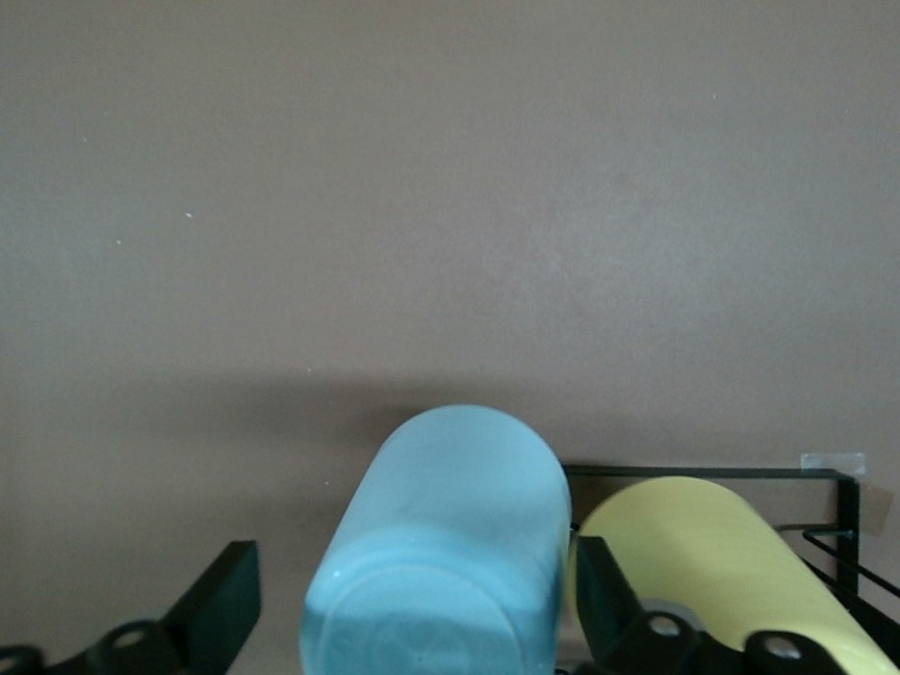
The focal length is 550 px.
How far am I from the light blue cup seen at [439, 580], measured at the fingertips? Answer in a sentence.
The straight-line distance between the gripper tips and the light blue cup seen at [439, 580] is 3.6cm.

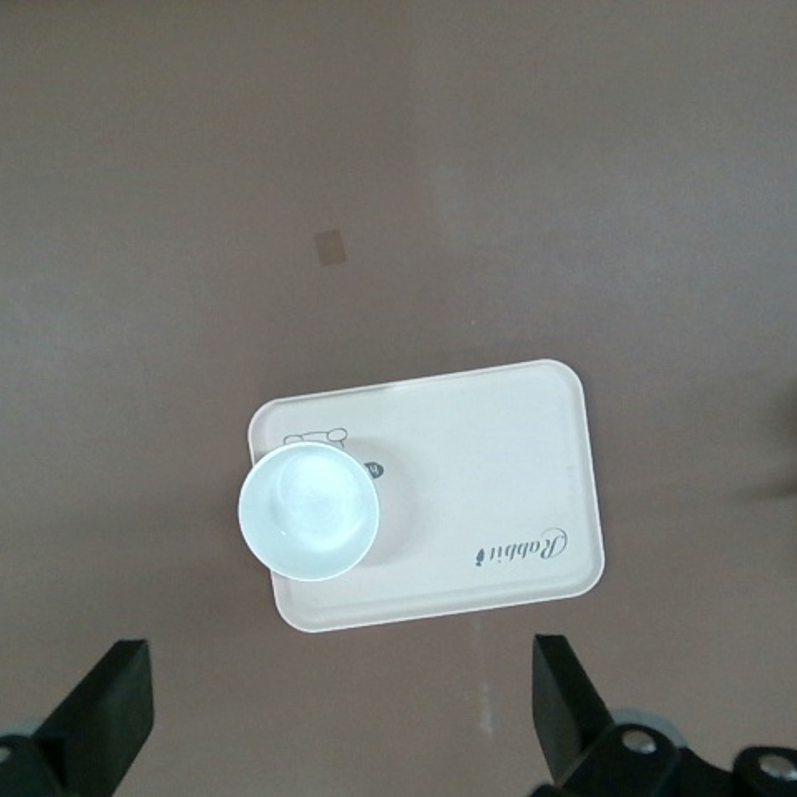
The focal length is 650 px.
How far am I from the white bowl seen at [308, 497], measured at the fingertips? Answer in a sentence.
The straight-line distance between the gripper tips and the white bowl seen at [308, 497] is 42.0cm.

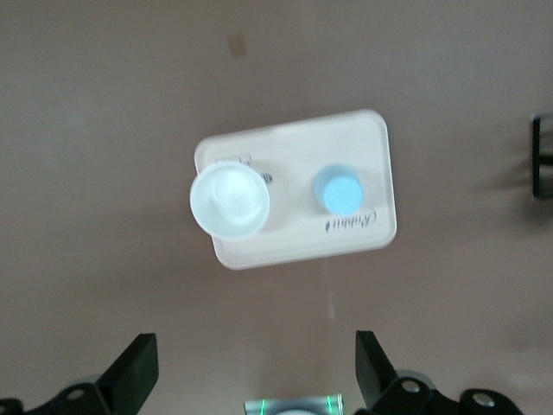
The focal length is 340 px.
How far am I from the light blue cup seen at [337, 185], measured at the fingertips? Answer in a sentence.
The straight-line distance between the gripper tips and the light blue cup seen at [337, 185] is 31.9cm.

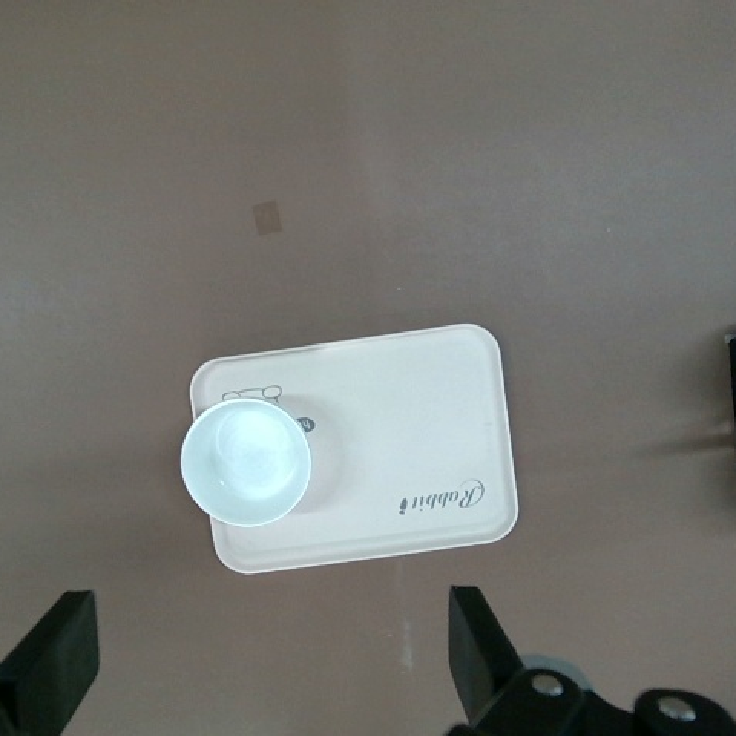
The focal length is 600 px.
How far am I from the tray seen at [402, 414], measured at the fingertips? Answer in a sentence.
The straight-line distance between the gripper tips and the tray seen at [402, 414] is 43.3cm.

